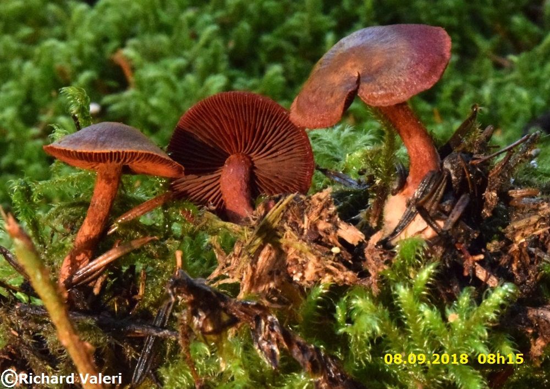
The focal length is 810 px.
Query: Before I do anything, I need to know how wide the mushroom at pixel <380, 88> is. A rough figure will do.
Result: 3 centimeters.
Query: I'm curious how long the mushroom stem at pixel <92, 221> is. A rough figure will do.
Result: 3 centimeters.
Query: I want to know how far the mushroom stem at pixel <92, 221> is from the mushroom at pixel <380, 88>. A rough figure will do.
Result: 8 centimeters.
